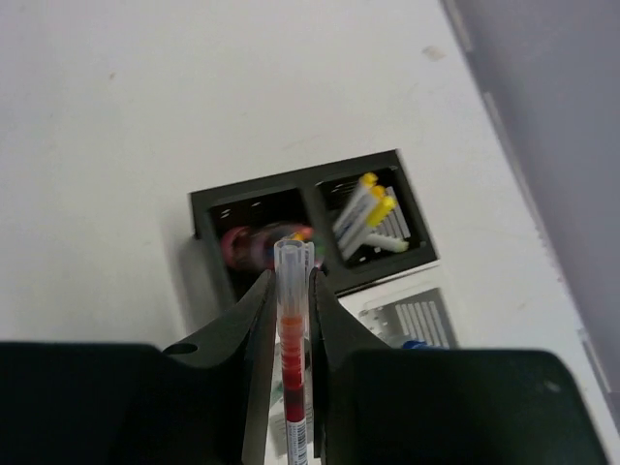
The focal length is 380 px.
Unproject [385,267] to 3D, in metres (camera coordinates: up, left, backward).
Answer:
(-0.024, -0.062, -0.315)

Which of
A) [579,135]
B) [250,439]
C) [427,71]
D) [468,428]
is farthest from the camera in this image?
[427,71]

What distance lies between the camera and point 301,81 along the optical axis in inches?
19.29

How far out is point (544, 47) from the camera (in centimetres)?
50.1

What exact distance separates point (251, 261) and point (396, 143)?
300mm

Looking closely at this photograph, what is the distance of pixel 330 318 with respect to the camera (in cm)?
9.6

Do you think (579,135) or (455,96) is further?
(455,96)

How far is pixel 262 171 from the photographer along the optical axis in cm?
44.5

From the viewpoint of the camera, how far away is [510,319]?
48.6cm

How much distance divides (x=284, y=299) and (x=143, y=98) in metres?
0.389

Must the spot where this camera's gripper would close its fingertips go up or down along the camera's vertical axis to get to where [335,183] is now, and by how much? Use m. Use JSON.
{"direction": "up", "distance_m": 0.064}

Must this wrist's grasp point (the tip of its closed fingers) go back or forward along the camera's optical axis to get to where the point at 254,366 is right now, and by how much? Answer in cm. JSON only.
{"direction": "back", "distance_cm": 7.1}

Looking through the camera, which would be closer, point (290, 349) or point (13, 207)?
point (290, 349)

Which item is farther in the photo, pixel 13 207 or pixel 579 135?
pixel 579 135

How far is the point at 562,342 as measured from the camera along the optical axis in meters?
0.498

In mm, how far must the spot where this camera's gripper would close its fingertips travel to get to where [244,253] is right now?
162

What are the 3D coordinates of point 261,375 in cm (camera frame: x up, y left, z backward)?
(-3.2, 1.2, -8.9)

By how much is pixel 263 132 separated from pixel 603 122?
0.412 metres

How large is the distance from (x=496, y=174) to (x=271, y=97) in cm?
33.1

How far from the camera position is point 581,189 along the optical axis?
1.626ft

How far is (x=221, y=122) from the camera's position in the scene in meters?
0.447

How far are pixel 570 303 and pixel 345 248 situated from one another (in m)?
0.372

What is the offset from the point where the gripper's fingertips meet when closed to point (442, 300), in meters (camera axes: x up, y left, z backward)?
(-0.036, -0.118, -0.172)

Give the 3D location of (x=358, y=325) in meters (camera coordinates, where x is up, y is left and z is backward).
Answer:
(-0.021, -0.012, -0.091)

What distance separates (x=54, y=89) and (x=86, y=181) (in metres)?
0.112

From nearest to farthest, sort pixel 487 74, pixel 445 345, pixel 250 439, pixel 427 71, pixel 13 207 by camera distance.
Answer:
pixel 250 439
pixel 445 345
pixel 13 207
pixel 427 71
pixel 487 74

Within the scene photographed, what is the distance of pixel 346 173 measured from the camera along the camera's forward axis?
326 mm
